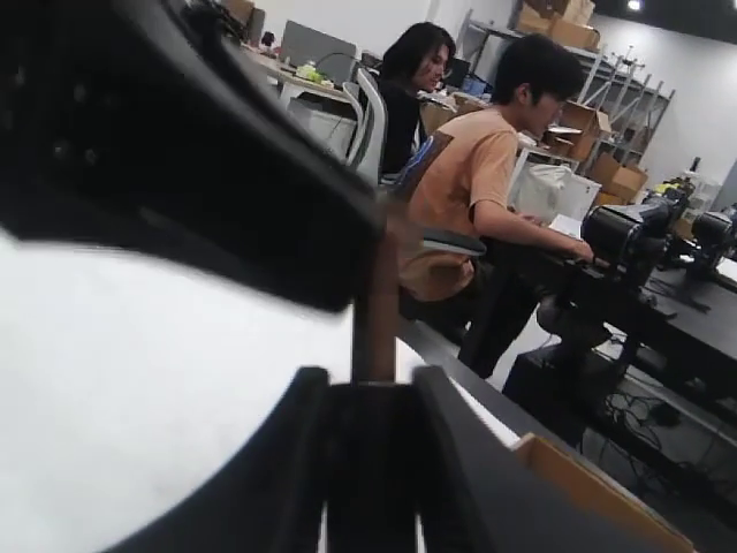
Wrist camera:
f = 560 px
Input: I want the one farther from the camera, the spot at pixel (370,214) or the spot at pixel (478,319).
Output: The spot at pixel (478,319)
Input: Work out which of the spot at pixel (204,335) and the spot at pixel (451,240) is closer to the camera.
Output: The spot at pixel (204,335)
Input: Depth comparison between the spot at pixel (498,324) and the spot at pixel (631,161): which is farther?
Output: The spot at pixel (631,161)
